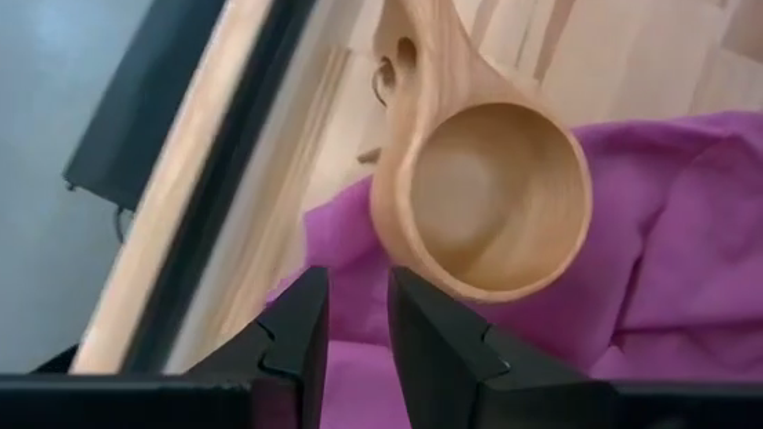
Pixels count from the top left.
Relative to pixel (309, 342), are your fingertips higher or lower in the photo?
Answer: Higher
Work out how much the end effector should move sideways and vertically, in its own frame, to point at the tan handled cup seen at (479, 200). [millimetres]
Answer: Right by 72 millimetres / down by 21 millimetres
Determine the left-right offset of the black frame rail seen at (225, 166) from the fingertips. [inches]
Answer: Left by 2.4 inches
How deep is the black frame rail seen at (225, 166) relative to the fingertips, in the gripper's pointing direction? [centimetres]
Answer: About 12.8 centimetres
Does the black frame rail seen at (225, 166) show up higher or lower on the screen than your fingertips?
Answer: Higher
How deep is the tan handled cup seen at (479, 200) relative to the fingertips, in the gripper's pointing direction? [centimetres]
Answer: About 13.0 centimetres
